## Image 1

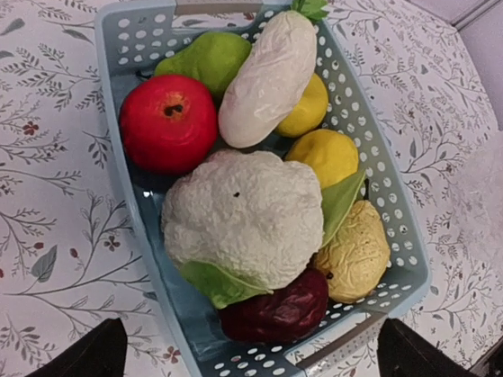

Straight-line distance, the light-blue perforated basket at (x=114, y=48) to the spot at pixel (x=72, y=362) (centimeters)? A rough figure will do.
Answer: About 23 centimeters.
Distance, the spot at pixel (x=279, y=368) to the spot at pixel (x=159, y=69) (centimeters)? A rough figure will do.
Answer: Close to 25 centimeters.
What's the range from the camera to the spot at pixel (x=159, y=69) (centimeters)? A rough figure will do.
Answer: Approximately 25 centimeters.
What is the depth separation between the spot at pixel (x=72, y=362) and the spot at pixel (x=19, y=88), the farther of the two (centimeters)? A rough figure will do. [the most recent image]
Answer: Around 16 centimeters deeper.
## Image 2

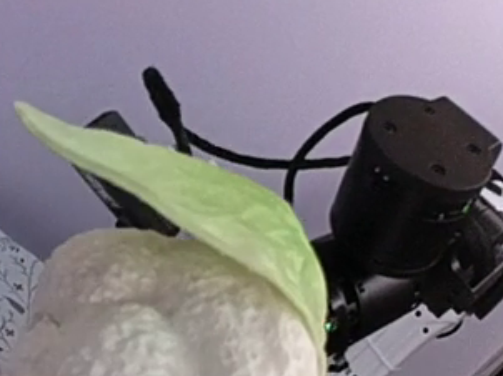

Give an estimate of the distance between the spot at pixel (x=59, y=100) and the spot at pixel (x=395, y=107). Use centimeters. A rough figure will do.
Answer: It comes to 62 centimeters.
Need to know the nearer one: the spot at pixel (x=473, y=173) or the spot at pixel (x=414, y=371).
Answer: That would be the spot at pixel (x=473, y=173).
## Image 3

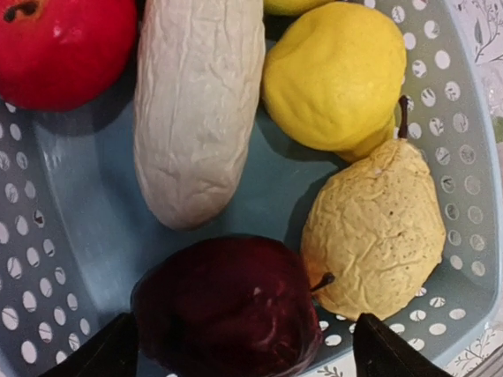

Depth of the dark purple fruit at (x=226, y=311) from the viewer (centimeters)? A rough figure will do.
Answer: About 9 centimeters from the camera.
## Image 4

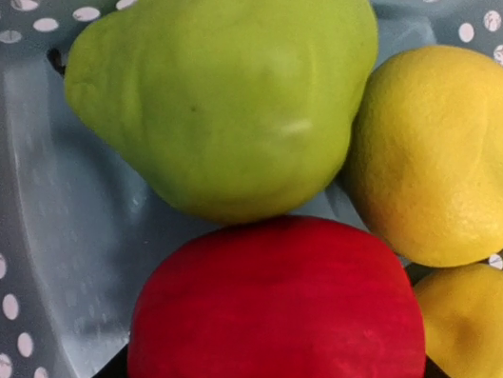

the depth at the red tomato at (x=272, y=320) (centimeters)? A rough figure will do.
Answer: Close to 6 centimeters.
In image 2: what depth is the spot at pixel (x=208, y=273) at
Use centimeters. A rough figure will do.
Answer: Maybe 10 centimeters.
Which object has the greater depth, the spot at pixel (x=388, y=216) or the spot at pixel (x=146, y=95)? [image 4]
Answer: The spot at pixel (x=388, y=216) is the farther one.
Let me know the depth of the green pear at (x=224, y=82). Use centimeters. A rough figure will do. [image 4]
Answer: 6 centimeters or so.
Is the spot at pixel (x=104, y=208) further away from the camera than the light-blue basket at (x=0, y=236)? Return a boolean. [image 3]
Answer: true
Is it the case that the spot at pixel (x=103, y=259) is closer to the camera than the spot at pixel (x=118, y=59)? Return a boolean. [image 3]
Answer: false
